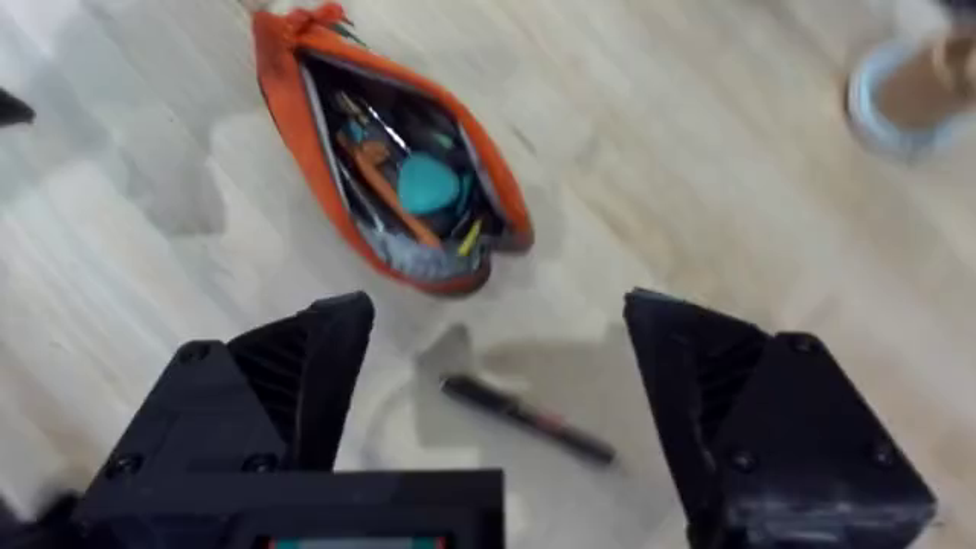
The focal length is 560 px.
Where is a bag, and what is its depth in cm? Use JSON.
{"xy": [407, 176], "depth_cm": 37.3}
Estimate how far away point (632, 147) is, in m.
0.42
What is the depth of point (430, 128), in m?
0.38
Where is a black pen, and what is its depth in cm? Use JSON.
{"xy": [462, 388], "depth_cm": 39.2}
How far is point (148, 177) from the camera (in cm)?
41.4
